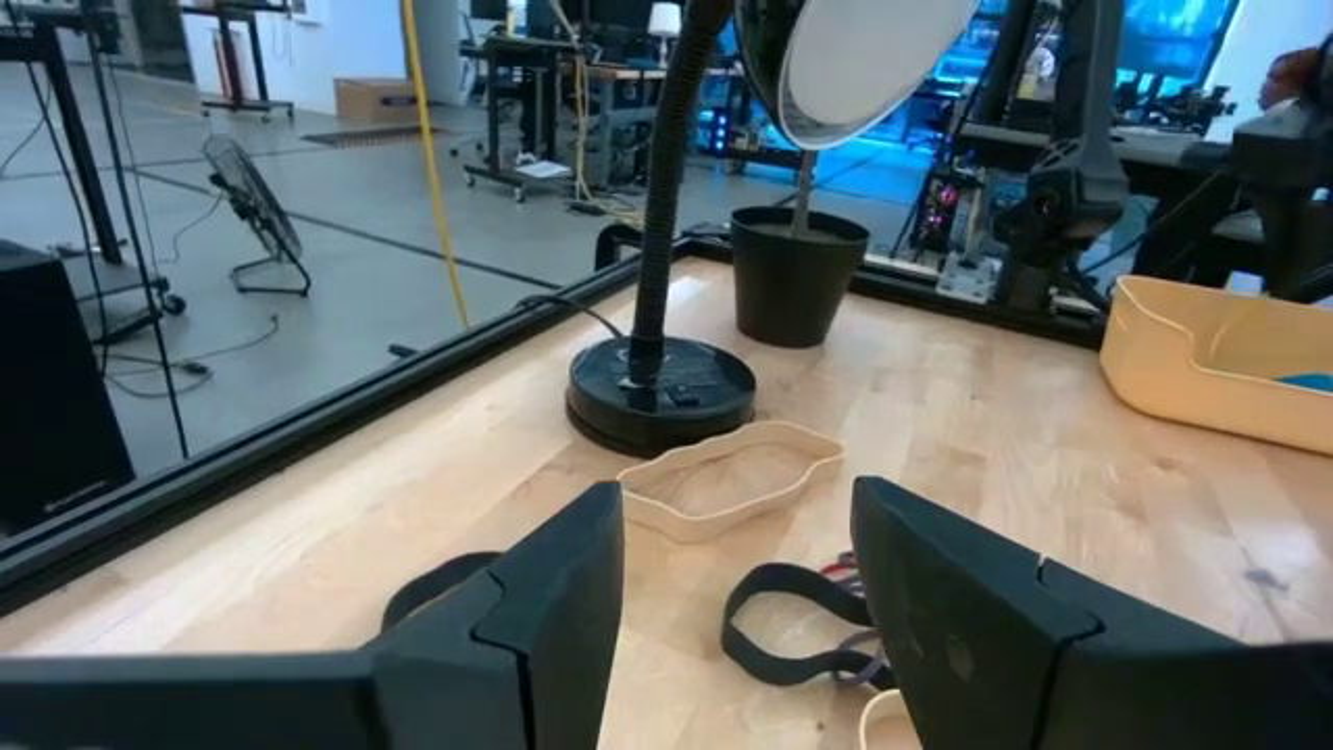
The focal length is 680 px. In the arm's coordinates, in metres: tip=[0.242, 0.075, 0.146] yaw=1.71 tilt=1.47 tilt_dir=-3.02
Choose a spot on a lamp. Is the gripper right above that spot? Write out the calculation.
Lamp: at (840, 55)
Going straight down, the gripper lands: below the picture
Error right in the picture ≈ 0.052 m
Error up in the picture ≈ 0.217 m
Picture right, in the arm's axes = (cos(yaw), sin(yaw)) = (cos(1.71), sin(1.71)) = (-0.139, 0.990)
Picture up, in the arm's axes = (-sin(yaw), cos(yaw)) = (-0.990, -0.139)
Move = error right * picture right + error up * picture up = 0.052 * (-0.139, 0.990) + 0.217 * (-0.990, -0.139) = (-0.222, 0.021) m
New position = tip + move = (0.242, 0.075) + (-0.222, 0.021) = (0.020, 0.096) m
Length of the move = sqrt((-0.222)^2 + 0.021^2) = 0.223 m
Lined up (within 0.02 m)? 0.223 >= 0.02, so no
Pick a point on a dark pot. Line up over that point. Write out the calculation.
Dark pot: at (794, 269)
Going straight down, the gripper lands: below the picture
Error right in the picture ≈ 0.096 m
Error up in the picture ≈ 0.432 m
Picture right, in the arm's axes = (cos(yaw), sin(yaw)) = (cos(1.71), sin(1.71)) = (-0.139, 0.990)
Picture up, in the arm's axes = (-sin(yaw), cos(yaw)) = (-0.990, -0.139)
Move = error right * picture right + error up * picture up = 0.096 * (-0.139, 0.990) + 0.432 * (-0.990, -0.139) = (-0.441, 0.035) m
New position = tip + move = (0.242, 0.075) + (-0.441, 0.035) = (-0.199, 0.110) m
Length of the move = sqrt((-0.441)^2 + 0.035^2) = 0.442 m
Lined up before moving (within 0.02 m)? 0.442 >= 0.02, so no
